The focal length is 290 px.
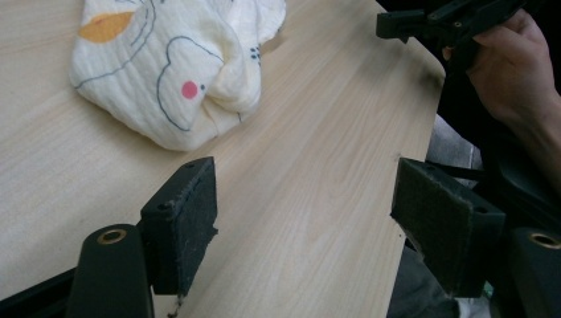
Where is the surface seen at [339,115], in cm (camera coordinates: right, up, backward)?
(5.1, 3.8, -25.1)

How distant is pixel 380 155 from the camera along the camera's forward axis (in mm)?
254

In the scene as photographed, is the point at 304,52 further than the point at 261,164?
Yes

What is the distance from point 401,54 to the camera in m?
0.362

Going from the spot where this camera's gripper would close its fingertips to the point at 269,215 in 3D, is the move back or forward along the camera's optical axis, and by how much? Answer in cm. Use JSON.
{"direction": "forward", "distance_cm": 6.3}

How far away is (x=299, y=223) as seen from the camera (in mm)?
184

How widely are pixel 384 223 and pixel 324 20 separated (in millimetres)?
224

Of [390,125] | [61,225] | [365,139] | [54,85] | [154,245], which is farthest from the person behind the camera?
[390,125]

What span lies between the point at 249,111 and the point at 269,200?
0.186 feet

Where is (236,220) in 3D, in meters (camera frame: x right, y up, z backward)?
(-0.026, -0.035, -0.165)

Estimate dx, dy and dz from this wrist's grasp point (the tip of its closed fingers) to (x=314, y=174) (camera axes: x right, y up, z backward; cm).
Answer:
(1.5, -0.3, -9.5)

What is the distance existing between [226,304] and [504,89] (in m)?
0.344

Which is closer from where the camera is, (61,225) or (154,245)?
(154,245)

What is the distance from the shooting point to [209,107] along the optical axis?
16.4 centimetres

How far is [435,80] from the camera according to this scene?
0.379 metres

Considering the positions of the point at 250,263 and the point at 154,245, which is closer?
the point at 154,245

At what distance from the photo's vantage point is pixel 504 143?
0.353 metres

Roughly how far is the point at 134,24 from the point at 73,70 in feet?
0.127

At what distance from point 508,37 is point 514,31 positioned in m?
0.013

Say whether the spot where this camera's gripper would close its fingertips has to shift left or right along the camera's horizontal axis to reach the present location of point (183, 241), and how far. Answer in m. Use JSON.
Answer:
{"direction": "left", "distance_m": 0.034}

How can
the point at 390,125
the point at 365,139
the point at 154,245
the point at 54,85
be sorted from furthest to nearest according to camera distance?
the point at 390,125, the point at 365,139, the point at 54,85, the point at 154,245

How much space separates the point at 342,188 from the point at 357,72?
143mm

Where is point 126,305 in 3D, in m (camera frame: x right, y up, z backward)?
(-0.026, -0.025, -0.048)

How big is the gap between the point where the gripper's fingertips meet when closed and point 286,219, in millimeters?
74

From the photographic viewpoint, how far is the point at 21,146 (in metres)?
0.132

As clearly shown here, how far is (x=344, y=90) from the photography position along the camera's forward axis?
27.1 cm

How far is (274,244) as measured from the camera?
0.557 feet
